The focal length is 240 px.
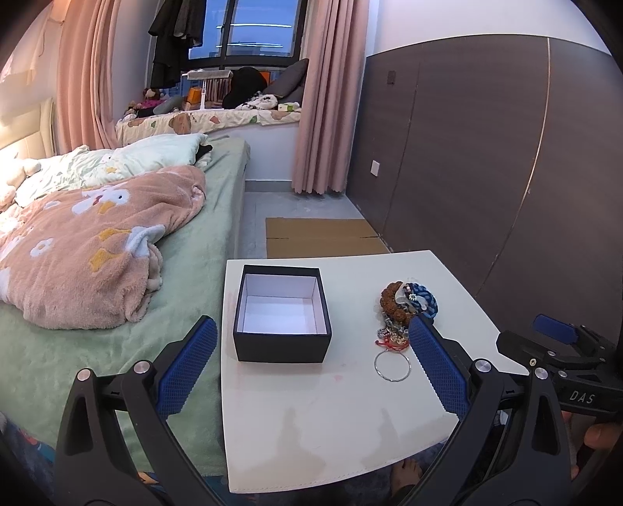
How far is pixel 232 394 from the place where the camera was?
0.22m

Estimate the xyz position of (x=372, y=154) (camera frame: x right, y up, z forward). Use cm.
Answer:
(41.0, 64.4, 149.5)

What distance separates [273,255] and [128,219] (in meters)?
0.87

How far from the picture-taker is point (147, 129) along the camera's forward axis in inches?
53.08

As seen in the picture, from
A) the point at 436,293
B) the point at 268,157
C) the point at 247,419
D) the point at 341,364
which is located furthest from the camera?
the point at 268,157

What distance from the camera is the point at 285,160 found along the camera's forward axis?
5.865ft

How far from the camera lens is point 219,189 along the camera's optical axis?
0.70 m

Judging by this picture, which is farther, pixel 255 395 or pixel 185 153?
pixel 185 153

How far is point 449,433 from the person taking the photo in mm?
186

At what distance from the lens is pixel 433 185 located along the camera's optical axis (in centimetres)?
95.5

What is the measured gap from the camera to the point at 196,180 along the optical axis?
62.5 cm

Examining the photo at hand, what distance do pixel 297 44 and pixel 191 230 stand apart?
2655mm

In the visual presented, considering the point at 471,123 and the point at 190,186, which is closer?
the point at 190,186

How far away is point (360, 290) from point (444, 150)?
0.84 metres

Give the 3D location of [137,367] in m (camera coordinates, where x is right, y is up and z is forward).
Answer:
(-0.062, -0.042, 0.060)

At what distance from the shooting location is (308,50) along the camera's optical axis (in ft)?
5.79

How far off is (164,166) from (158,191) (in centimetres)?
28.6
